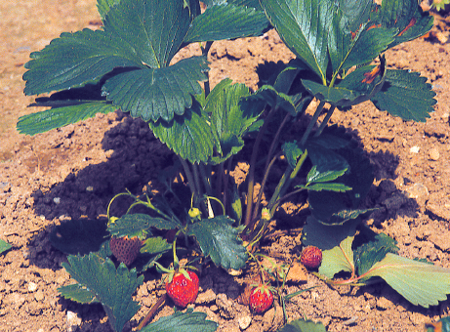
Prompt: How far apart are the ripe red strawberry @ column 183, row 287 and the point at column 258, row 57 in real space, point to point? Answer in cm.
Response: 28.8

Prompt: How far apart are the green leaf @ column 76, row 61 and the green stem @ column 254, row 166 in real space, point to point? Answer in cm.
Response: 17.0

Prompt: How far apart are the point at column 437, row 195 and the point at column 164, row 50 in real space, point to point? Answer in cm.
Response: 27.4

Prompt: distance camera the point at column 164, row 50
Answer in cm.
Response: 44.3

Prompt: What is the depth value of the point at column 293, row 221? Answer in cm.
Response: 53.4

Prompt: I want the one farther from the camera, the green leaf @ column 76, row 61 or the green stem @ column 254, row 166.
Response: green stem

